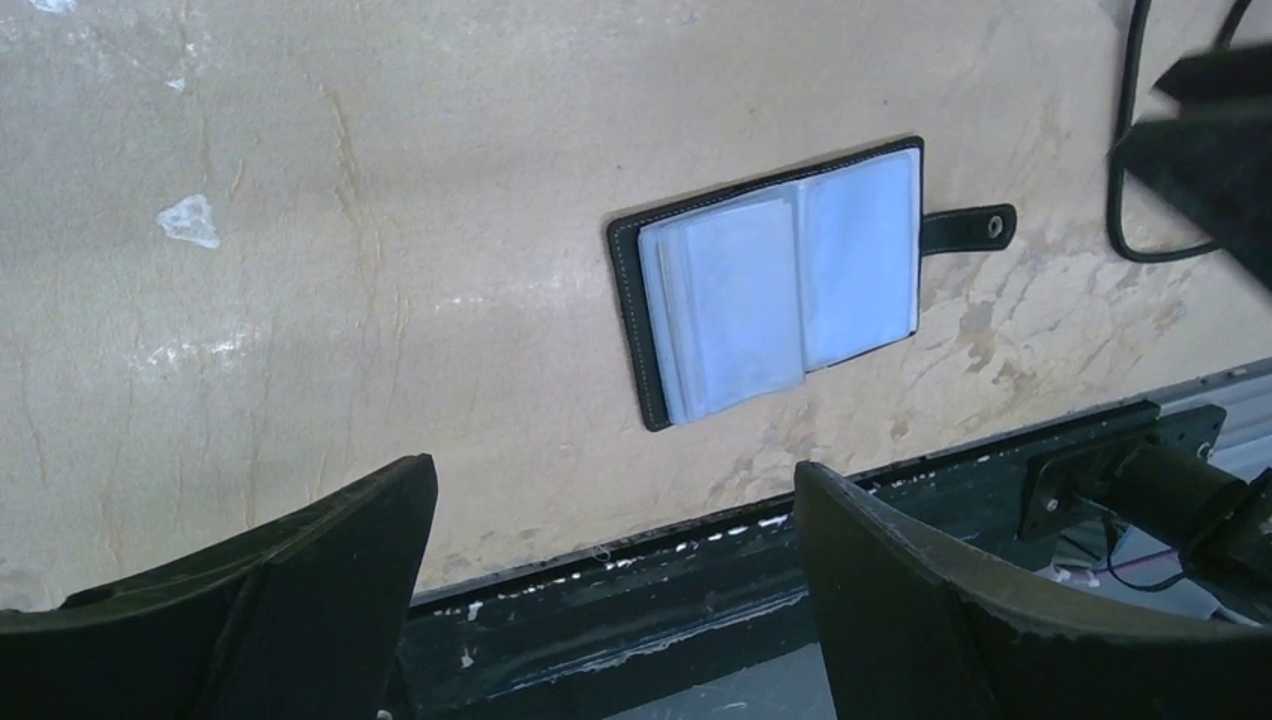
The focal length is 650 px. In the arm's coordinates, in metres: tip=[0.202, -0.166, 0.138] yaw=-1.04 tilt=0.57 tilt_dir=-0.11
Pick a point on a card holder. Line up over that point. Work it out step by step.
Card holder: pixel (749, 261)
Where the gripper would land: (506, 309)
Gap right in the image ≈ 0.105 m
Gap up in the image ≈ 0.014 m
Image right, in the arm's axes = (cos(yaw), sin(yaw)) = (cos(-1.04), sin(-1.04)) = (0.506, -0.862)
Image up, in the arm's axes = (-sin(yaw), cos(yaw)) = (0.862, 0.506)
Move = gap right * image right + gap up * image up = 0.105 * (0.506, -0.862) + 0.014 * (0.862, 0.506) = (0.065, -0.083) m
New position = tip + move = (0.202, -0.166) + (0.065, -0.083) = (0.267, -0.249) m
Length of the move = sqrt(0.065^2 + (-0.083)^2) = 0.105 m
Lined up before moving (within 0.02 m)? 0.105 >= 0.02, so no
